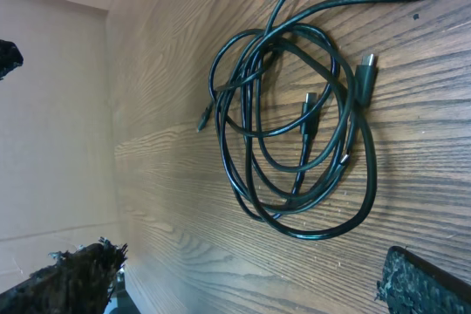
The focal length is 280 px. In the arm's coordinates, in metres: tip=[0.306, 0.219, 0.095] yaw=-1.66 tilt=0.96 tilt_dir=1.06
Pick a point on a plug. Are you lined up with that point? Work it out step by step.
Plug: pixel (367, 71)
Where the gripper would land if lowered straight down: (403, 208)
Offset right in the image ~ -0.021 m
Offset up in the image ~ 0.078 m
Image right, in the arm's axes = (cos(yaw), sin(yaw)) = (cos(-1.66), sin(-1.66)) = (-0.089, -0.996)
Image up, in the arm's axes = (-sin(yaw), cos(yaw)) = (0.996, -0.089)
Move = offset right * image right + offset up * image up = -0.021 * (-0.089, -0.996) + 0.078 * (0.996, -0.089) = (0.080, 0.014) m
New position = tip + move = (0.306, 0.219) + (0.080, 0.014) = (0.386, 0.233) m
Distance to move = sqrt(0.080**2 + 0.014**2) = 0.081 m
Lined up (within 0.02 m)? 0.081 >= 0.02, so no
